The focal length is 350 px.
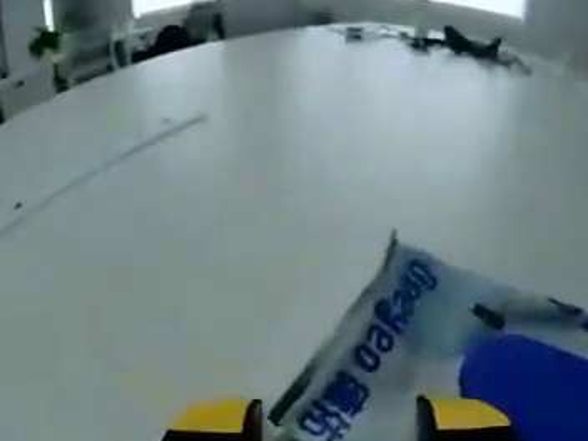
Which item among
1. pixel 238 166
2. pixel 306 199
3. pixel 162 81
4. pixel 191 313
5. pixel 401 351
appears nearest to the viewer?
pixel 401 351

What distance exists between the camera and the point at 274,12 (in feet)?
4.451

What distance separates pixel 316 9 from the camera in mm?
2228

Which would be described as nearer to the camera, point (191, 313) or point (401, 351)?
point (401, 351)

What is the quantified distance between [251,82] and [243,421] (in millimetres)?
497

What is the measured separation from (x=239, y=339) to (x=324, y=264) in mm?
62

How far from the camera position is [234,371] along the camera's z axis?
13.6 cm

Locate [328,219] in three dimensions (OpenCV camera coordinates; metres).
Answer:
(0.021, -0.001, 0.218)

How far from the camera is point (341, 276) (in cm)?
17.8

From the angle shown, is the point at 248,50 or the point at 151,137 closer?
the point at 151,137

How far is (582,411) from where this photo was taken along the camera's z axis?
8.9cm

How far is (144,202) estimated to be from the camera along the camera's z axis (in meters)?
0.248

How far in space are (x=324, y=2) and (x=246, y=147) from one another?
94.10 inches

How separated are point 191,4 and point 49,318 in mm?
3526

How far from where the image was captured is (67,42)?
7.888 ft

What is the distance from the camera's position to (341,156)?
0.945ft

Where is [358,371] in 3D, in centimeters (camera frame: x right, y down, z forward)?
(2.2, 5.4, 11.8)

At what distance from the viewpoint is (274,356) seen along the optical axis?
0.466 feet

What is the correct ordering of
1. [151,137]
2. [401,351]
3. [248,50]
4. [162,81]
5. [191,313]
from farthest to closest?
[248,50] > [162,81] > [151,137] > [191,313] > [401,351]

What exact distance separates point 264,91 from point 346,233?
32.2 cm

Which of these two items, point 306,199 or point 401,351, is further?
point 306,199

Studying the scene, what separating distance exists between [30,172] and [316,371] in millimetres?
393

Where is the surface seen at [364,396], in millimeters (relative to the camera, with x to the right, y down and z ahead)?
(24, 62, 113)
